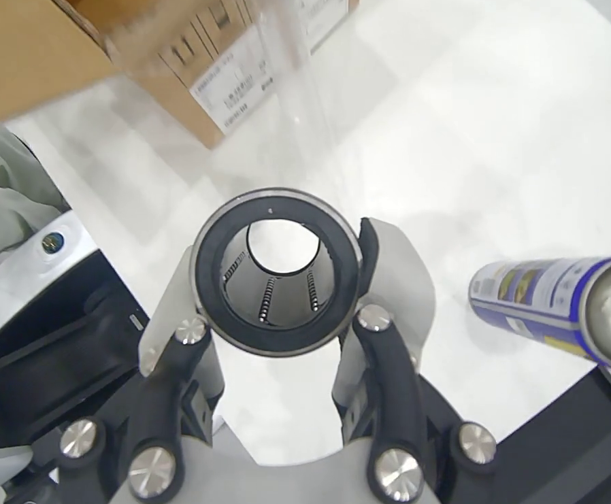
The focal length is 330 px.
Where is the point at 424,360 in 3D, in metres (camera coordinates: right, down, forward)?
(0.119, 0.111, 0.333)

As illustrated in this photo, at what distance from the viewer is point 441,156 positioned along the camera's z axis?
34.2cm

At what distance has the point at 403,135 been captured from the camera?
348 mm

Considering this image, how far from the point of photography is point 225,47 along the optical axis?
0.846 feet

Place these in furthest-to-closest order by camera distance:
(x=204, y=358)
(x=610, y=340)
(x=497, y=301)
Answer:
(x=497, y=301), (x=610, y=340), (x=204, y=358)

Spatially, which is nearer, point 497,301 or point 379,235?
point 379,235

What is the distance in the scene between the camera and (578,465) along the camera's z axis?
75.3cm

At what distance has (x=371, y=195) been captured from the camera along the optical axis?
0.350 m

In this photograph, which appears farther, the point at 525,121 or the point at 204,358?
the point at 525,121

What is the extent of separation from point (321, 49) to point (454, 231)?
9.85 inches

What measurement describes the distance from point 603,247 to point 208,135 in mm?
418

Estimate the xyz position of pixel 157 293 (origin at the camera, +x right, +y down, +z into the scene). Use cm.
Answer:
(-17.7, 4.9, 37.4)

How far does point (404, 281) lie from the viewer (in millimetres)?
96

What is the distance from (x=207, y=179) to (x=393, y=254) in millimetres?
319

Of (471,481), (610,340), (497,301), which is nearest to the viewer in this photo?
(471,481)

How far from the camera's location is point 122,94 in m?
0.389

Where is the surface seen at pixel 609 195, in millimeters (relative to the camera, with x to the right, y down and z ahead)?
(304, -56, 319)

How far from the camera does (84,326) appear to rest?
698 millimetres

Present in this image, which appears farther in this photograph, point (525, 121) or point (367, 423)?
point (525, 121)

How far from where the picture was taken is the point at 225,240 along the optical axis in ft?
0.327

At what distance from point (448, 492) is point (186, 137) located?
1.326 feet

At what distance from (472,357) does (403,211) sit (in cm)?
16.4

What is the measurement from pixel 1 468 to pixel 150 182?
52.2 cm
